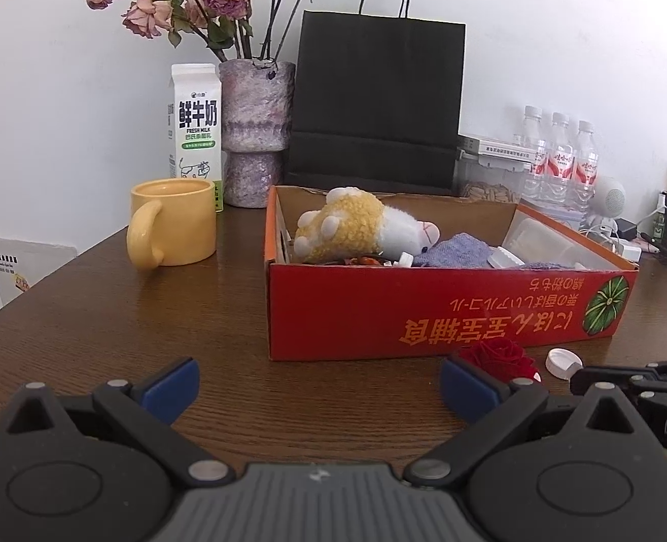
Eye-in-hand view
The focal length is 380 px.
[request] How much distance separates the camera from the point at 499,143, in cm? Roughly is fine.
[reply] 49 centimetres.
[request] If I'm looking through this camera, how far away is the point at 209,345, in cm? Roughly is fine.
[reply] 25 centimetres.
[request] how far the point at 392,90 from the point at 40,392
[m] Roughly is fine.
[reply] 0.56 metres.
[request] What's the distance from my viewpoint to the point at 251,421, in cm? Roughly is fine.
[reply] 19 centimetres.
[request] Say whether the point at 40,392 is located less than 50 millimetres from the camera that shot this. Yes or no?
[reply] No.
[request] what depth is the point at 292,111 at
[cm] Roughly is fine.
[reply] 56 centimetres.
